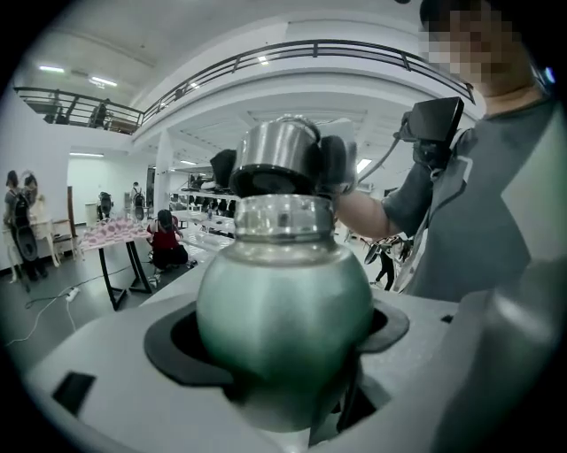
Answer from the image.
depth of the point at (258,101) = 134.8 centimetres
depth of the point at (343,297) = 6.1 centimetres
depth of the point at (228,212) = 252.0 centimetres
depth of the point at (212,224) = 181.1 centimetres
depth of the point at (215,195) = 169.6 centimetres
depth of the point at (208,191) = 179.3 centimetres
